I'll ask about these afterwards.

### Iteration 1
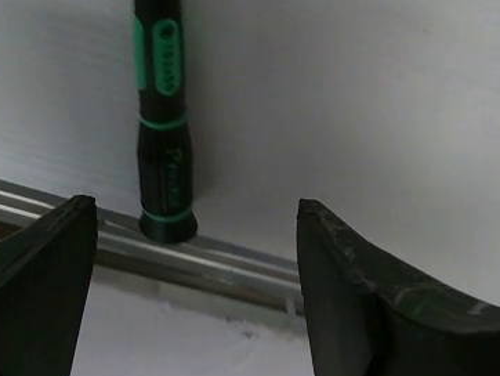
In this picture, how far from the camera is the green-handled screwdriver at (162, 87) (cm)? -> 13.8 cm
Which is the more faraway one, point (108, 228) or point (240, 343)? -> point (240, 343)
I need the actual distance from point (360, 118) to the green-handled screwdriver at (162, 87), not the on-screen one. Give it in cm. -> 6.0 cm

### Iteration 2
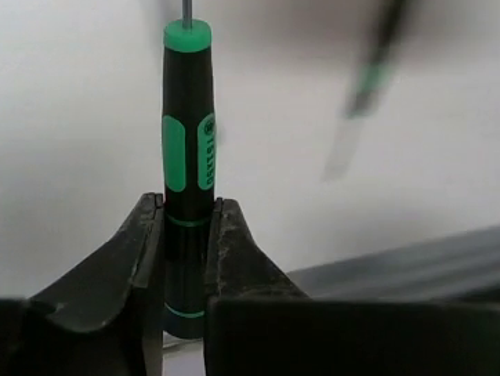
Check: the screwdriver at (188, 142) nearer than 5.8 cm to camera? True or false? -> false
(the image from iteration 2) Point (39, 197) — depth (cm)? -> 31.6 cm
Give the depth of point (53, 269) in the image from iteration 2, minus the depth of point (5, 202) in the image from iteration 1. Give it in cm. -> 14.3 cm
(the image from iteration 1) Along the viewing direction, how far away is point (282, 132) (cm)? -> 16.5 cm
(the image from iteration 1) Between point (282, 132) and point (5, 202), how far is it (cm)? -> 10.2 cm
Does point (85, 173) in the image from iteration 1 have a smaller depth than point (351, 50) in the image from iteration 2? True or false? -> true
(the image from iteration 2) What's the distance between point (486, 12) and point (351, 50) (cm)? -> 13.5 cm
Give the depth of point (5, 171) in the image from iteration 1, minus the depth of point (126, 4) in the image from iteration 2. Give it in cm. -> -13.1 cm
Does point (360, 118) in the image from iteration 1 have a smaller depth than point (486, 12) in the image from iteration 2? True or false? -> true
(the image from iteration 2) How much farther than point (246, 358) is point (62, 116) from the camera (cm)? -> 27.6 cm
